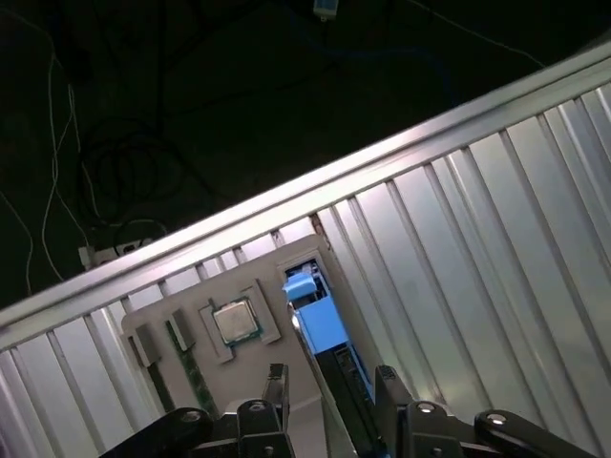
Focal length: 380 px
Out of the spot at (x=160, y=87) and the ribbed aluminium worktop near (x=459, y=218), which is closer in?
Answer: the ribbed aluminium worktop near (x=459, y=218)
depth from camera for the pale grey plastic fixture plate near (x=191, y=306)
Answer: 0.351 m
Camera distance of the small square silver processor chip near (x=235, y=322)?
Answer: 0.342 m
Which is the far one, the spot at (x=579, y=203) or the spot at (x=94, y=71)?
Answer: the spot at (x=94, y=71)
How far would I have to move to get from the pale grey plastic fixture plate near (x=191, y=306) to the ribbed aluminium worktop near (x=459, y=218) in a straight line?
Answer: 0.268 m
